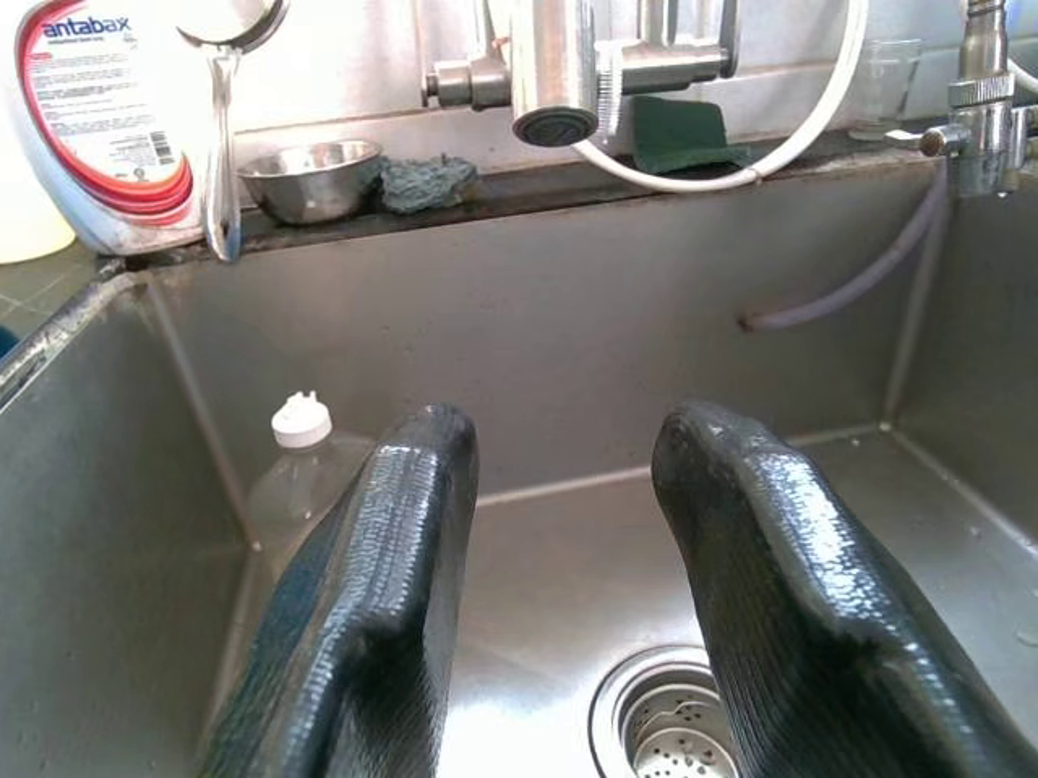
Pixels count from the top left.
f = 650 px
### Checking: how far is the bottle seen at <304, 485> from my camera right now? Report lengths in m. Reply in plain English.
From where the picture was taken, the bottle seen at <304, 485> is about 0.335 m away.

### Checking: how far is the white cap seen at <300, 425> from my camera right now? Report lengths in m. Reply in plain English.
From where the picture was taken, the white cap seen at <300, 425> is about 0.328 m away.

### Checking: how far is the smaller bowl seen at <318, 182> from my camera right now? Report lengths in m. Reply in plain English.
From where the picture was taken, the smaller bowl seen at <318, 182> is about 0.365 m away.

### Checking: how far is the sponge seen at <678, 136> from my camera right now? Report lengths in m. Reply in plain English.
From where the picture was taken, the sponge seen at <678, 136> is about 0.428 m away.

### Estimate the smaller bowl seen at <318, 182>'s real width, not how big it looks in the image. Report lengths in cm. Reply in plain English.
The real-world width of the smaller bowl seen at <318, 182> is close to 7.5 cm.

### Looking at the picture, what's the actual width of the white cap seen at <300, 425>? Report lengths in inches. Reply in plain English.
The white cap seen at <300, 425> is approximately 1.1 in in width.

